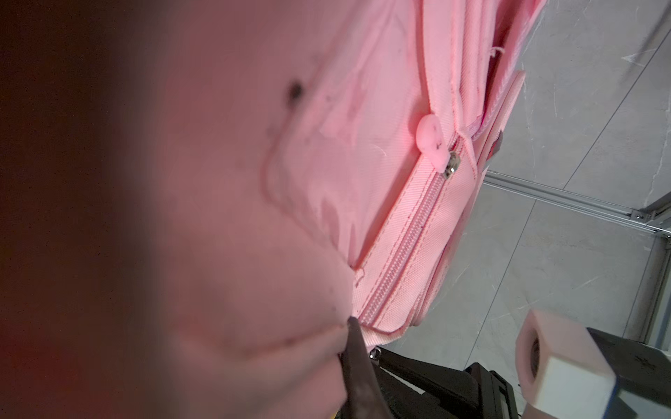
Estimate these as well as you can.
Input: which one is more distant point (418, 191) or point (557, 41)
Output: Point (557, 41)
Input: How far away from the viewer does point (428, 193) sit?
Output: 13.5 centimetres
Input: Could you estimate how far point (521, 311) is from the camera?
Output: 67.4 centimetres
